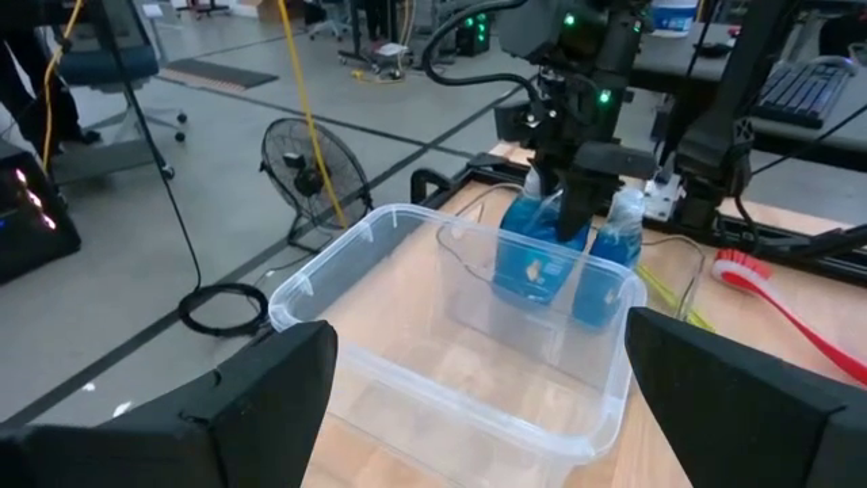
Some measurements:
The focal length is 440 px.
From the end effector fingertips to the bottle seen at (615, 246) it is 37.3 cm.
